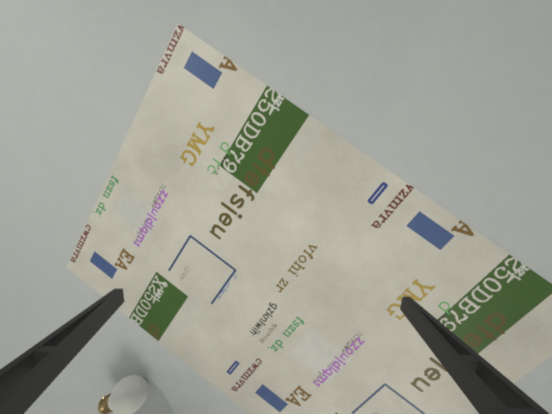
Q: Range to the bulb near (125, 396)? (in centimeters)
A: Roughly 19.6 cm from the viewpoint.
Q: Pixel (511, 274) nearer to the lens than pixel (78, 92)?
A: yes
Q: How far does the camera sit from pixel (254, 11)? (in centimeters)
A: Depth: 14.7 cm.
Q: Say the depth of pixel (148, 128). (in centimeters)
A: Approximately 17.4 cm.
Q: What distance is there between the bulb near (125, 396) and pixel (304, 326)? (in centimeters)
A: Best guess: 15.2 cm.
